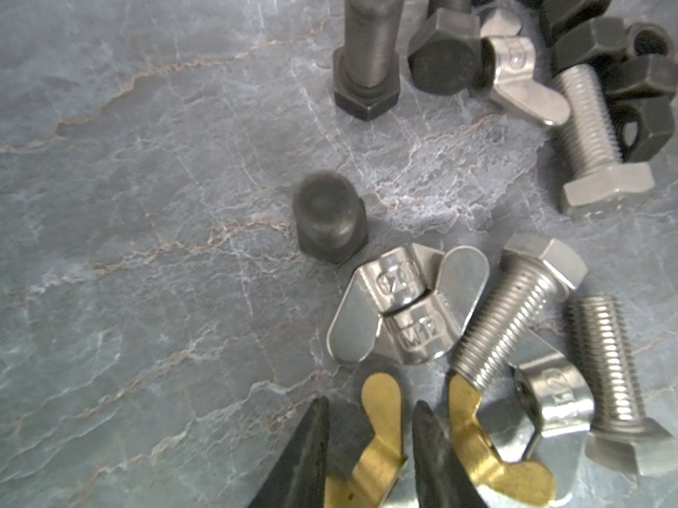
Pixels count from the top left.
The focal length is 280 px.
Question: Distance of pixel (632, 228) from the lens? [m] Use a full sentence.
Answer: From the viewpoint of this photo, pixel (632, 228) is 0.103 m away.

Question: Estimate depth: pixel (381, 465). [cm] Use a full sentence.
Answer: From the viewpoint of this photo, pixel (381, 465) is 9.1 cm away.

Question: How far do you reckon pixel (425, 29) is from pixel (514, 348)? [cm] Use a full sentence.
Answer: The estimated distance from pixel (514, 348) to pixel (425, 29) is 10.1 cm.

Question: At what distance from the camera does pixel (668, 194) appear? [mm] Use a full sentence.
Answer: The camera is separated from pixel (668, 194) by 104 mm.

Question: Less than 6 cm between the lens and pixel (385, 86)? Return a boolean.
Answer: False

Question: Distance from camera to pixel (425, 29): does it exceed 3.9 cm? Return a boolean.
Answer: True

